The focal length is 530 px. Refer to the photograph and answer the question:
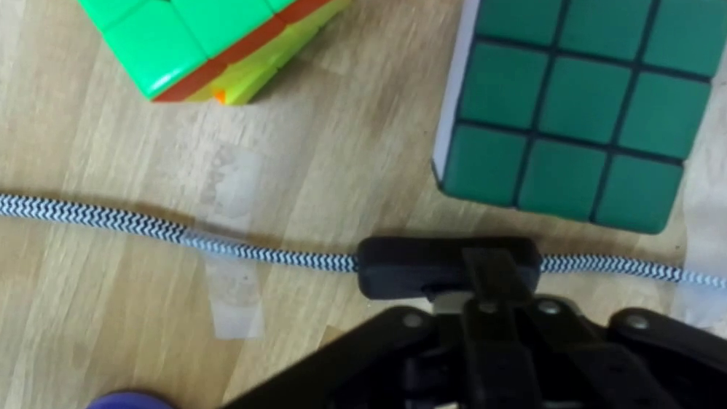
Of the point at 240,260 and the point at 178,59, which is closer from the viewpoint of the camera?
the point at 178,59

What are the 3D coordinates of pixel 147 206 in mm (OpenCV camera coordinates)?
(-75, 1, 191)

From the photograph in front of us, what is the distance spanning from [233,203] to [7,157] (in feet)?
0.260

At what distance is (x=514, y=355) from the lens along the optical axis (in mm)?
99

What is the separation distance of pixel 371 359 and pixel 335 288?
86 millimetres

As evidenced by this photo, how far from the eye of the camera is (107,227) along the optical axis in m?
0.189

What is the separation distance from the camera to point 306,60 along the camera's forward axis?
0.175 meters

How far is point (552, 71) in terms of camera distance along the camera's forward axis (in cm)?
11.6

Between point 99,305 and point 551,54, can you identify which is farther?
point 99,305

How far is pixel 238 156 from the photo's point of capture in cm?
18.4

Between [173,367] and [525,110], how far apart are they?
0.159 meters

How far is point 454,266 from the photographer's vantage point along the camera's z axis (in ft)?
0.552

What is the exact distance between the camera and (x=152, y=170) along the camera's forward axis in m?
0.188

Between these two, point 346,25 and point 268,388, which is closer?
point 268,388

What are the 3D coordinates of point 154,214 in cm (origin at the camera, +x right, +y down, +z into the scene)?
(-7.2, 0.4, 19.1)

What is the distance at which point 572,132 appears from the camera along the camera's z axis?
0.388 feet

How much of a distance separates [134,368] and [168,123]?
0.306 ft
